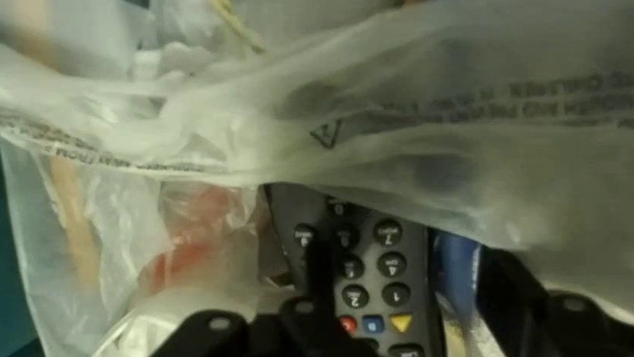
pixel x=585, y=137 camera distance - 12.5 centimeters
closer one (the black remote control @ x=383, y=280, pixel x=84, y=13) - Pixel x=84, y=13
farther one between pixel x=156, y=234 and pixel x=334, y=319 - Pixel x=156, y=234
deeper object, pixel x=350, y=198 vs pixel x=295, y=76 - Pixel x=350, y=198
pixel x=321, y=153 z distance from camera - 14.7 centimeters
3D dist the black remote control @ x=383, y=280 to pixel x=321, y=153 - 4.8 centimeters
